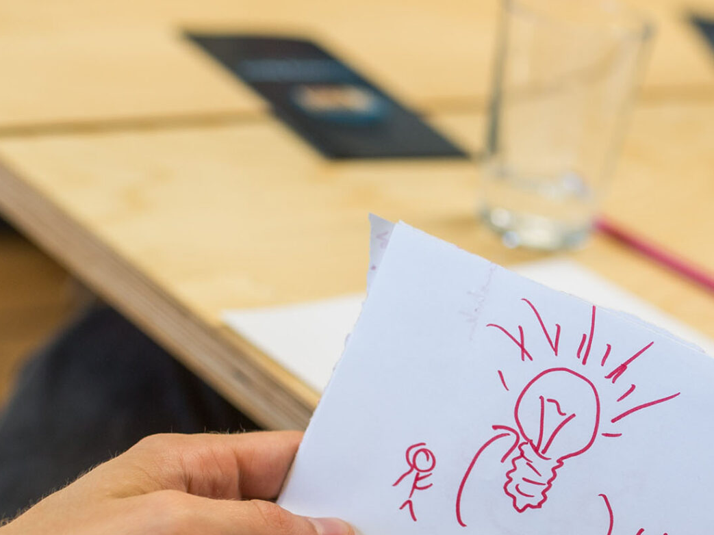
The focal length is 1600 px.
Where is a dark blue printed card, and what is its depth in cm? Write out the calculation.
Location: (326, 99)
Edge pixels: (193, 33), (463, 155)
Size in pixels = sqrt((463 - 193)^2 + (155 - 33)^2) = 296 px
Actual size ≈ 14.7 cm
Distance from the camera = focal length * actual size / size in pixels = 1600 * 14.7 / 296 = 79.5 cm
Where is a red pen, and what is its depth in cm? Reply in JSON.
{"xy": [701, 276], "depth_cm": 68.8}
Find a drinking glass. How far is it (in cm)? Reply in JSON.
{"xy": [559, 113], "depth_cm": 70.2}
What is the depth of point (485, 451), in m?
0.495
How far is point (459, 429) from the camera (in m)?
0.495
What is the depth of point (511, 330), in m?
0.492
